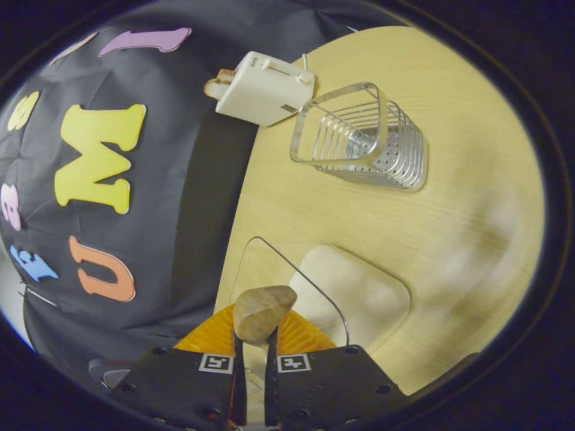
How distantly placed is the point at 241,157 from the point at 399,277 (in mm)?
528

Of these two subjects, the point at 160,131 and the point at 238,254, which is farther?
the point at 238,254

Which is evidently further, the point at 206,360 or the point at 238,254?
the point at 238,254

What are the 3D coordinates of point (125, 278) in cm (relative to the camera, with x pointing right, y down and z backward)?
(-55.3, 24.0, -47.6)

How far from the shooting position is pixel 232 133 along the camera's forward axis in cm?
51.0

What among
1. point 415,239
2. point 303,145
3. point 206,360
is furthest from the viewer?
point 303,145

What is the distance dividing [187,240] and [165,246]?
77 millimetres

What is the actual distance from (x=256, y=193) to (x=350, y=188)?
288 millimetres

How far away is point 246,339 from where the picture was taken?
8.6 cm

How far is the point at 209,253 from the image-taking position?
2.027ft

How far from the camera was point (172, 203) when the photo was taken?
490mm

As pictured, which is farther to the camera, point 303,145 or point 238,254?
point 238,254

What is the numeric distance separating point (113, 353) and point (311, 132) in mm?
1256

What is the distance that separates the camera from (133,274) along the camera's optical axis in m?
0.488

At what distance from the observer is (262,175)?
1.622 feet

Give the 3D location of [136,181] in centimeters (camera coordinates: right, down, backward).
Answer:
(-39.8, -12.0, -41.1)

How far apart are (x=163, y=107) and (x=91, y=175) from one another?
0.955 ft

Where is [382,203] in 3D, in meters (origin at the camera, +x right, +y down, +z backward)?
(0.121, -0.019, -0.230)

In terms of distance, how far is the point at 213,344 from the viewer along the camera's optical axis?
0.074 m

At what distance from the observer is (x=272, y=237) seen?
409mm

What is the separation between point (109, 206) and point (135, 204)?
0.292ft

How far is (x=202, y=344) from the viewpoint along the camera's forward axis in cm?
7.2

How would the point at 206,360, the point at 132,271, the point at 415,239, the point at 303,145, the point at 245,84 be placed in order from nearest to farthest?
the point at 206,360, the point at 415,239, the point at 245,84, the point at 303,145, the point at 132,271
